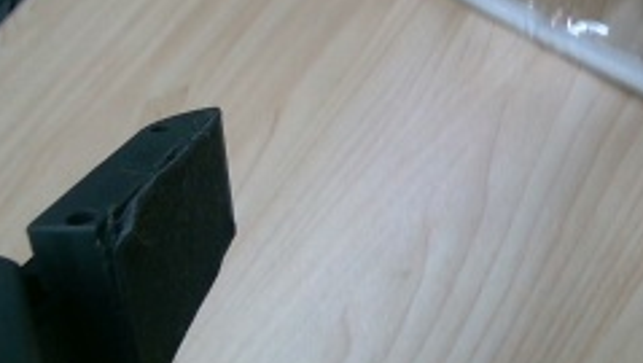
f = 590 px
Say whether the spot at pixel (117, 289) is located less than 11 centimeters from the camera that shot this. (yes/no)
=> Yes
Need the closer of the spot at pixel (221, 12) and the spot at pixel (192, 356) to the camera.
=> spot at pixel (192, 356)
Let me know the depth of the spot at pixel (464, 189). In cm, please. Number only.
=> 23.4
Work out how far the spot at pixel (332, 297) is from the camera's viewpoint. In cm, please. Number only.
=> 24.3
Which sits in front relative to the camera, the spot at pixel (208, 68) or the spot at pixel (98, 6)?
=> spot at pixel (208, 68)
